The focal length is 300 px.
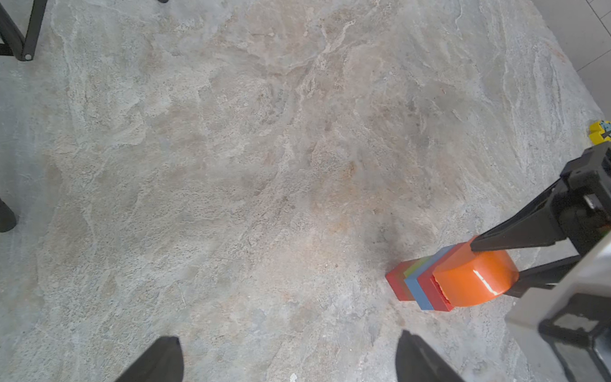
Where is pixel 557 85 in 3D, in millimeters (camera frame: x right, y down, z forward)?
(461, -183, 570)

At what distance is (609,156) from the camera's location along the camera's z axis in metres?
0.21

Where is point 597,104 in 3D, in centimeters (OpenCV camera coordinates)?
(58.7, -16.6, 63.1)

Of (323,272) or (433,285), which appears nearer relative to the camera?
(433,285)

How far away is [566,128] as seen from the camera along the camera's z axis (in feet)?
1.78

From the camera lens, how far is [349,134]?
40.7cm

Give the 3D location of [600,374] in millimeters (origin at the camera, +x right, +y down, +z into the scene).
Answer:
(126, 73, 140)

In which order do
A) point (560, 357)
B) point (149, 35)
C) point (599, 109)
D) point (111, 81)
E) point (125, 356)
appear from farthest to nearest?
point (599, 109) → point (149, 35) → point (111, 81) → point (125, 356) → point (560, 357)

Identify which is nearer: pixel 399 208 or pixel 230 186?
pixel 230 186

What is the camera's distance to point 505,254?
10.69 inches

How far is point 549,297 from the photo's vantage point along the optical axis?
17.1cm

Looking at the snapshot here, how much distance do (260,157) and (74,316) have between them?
0.23 m

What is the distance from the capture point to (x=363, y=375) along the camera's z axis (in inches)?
12.88

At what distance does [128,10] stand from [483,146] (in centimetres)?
53.0

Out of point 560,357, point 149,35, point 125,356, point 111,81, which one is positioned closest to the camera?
point 560,357

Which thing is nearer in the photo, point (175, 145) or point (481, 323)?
point (175, 145)

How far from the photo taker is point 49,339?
258mm

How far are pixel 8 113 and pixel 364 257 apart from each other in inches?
16.16

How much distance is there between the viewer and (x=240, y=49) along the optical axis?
0.40 meters

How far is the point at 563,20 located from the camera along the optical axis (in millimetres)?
646

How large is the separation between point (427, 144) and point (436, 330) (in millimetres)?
227

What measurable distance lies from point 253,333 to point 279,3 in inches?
16.42

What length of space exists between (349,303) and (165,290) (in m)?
0.19
